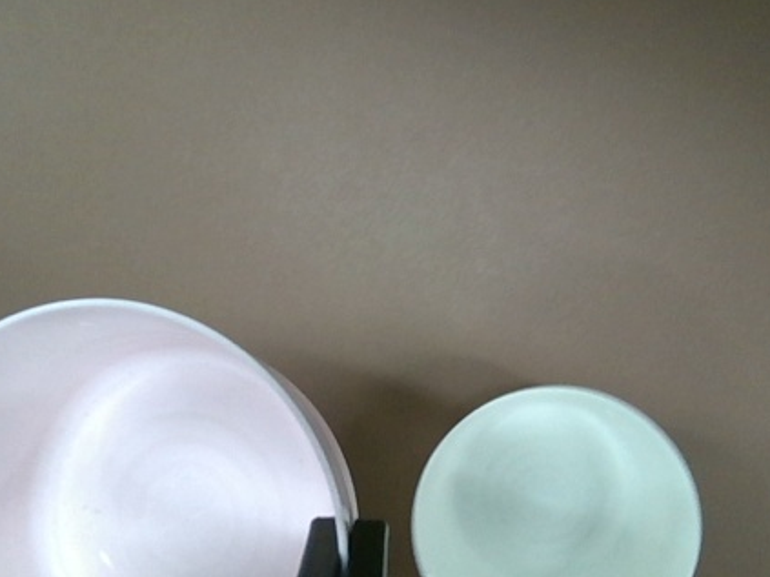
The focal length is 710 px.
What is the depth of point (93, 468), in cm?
20.3
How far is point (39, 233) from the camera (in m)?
0.361
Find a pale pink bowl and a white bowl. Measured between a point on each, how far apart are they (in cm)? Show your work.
Pale pink bowl: pixel (104, 485), depth ≈ 20.4 cm
White bowl: pixel (554, 512), depth ≈ 32.6 cm
Difference in the image plane ≈ 16.5 cm
Depth difference = 32.6 - 20.4 = 12.2 cm
Straight-line distance = √(difference in the image plane² + depth difference²) = √(16.5² + 12.2²) = 20.5 cm
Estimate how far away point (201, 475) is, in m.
0.205
